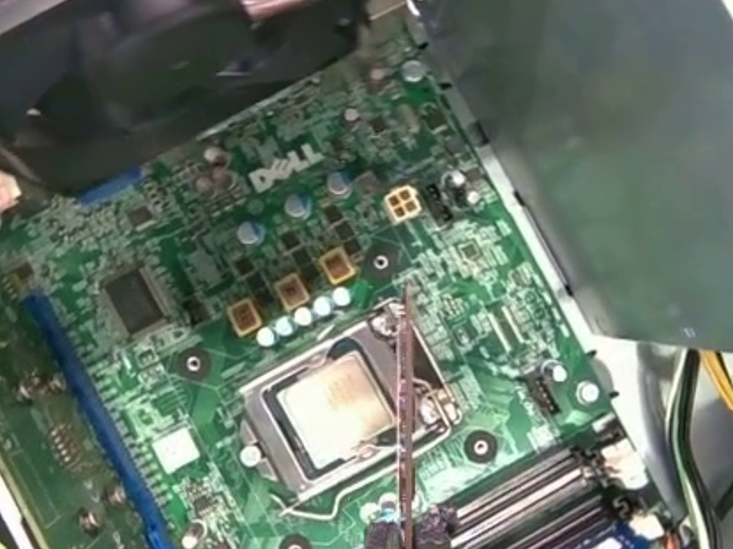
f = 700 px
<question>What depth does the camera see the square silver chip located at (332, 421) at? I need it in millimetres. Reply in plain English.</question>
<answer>The depth of the square silver chip located at (332, 421) is 243 mm.</answer>
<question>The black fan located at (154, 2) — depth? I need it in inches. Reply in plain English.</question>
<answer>In this image, the depth of the black fan located at (154, 2) is roughly 5.3 in.</answer>
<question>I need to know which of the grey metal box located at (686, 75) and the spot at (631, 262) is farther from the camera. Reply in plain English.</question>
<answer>In terms of distance to the camera, between the grey metal box located at (686, 75) and the spot at (631, 262) the larger belongs to the spot at (631, 262).</answer>
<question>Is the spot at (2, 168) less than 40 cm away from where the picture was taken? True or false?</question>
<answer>true</answer>
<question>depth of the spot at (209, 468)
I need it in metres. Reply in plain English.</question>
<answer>From the viewpoint of this photo, the spot at (209, 468) is 0.245 m away.</answer>
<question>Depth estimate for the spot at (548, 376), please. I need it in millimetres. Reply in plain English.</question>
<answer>The spot at (548, 376) sits 251 mm from the camera.</answer>
